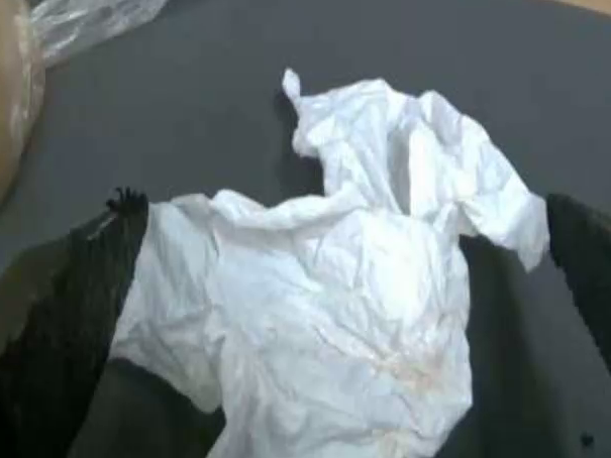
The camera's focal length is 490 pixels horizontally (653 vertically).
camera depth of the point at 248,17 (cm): 19.4
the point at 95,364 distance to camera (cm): 10.4
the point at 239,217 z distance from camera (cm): 12.7
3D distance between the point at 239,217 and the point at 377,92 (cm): 5.6
